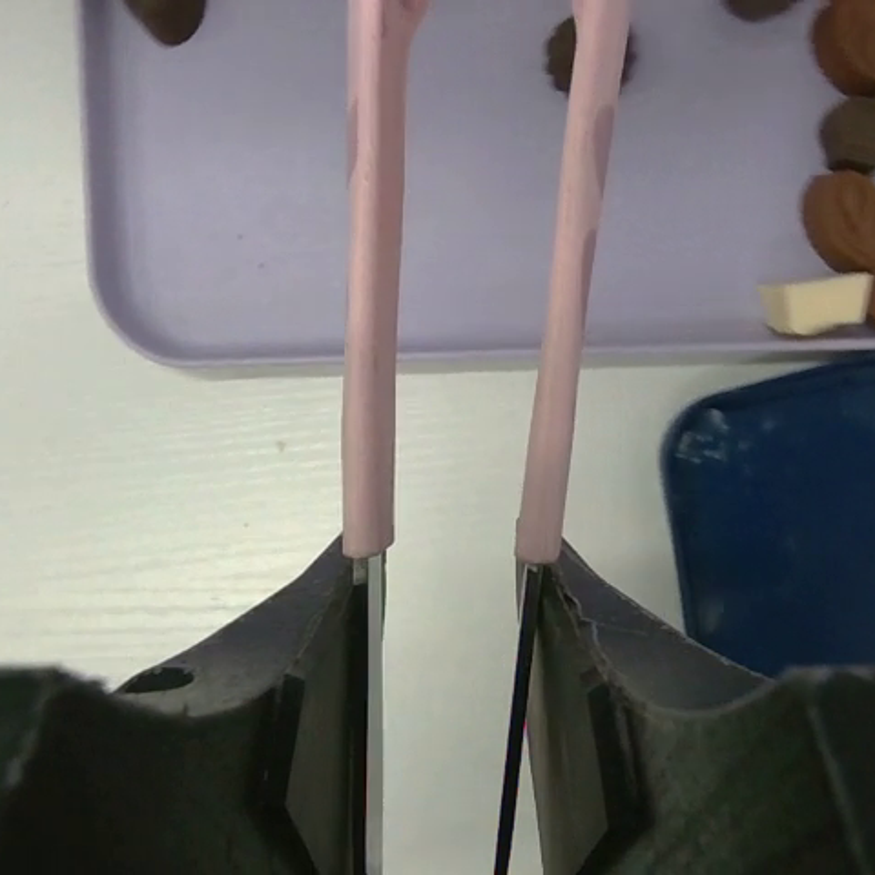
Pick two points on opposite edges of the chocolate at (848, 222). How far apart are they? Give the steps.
True size ≈ 3.3 cm
Endpoints: (837, 171), (859, 271)
Apparent size = √((859 − 837)² + (271 − 171)²) = 102 px
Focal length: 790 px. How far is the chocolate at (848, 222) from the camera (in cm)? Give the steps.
Depth = focal length × true size ÷ apparent size = 790 × 3.3 ÷ 102 = 25.6 cm
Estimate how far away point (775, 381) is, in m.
0.267
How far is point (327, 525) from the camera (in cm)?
27.9
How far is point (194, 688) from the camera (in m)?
0.069
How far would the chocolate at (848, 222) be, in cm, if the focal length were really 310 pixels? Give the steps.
Depth = focal length × true size ÷ apparent size = 310 × 3.3 ÷ 102 = 10.0 cm
